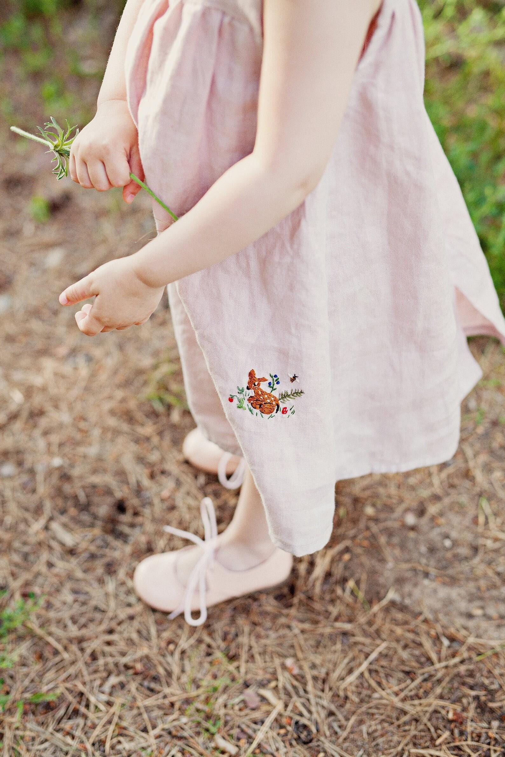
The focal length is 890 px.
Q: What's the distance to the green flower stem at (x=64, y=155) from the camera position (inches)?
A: ~25.2 inches
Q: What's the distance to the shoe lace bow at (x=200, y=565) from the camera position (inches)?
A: ~34.6 inches
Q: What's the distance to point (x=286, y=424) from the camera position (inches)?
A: ~26.6 inches
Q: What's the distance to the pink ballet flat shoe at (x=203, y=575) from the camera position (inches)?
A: ~34.5 inches
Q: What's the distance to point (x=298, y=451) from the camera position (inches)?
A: ~26.9 inches
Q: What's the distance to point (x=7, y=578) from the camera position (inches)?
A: ~35.8 inches
